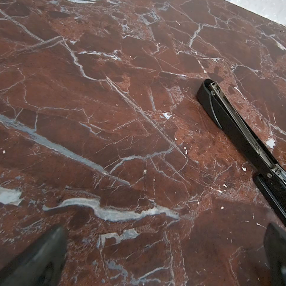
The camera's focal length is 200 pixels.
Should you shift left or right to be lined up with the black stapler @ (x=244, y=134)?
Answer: right
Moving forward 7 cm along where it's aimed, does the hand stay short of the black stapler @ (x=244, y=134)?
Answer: yes
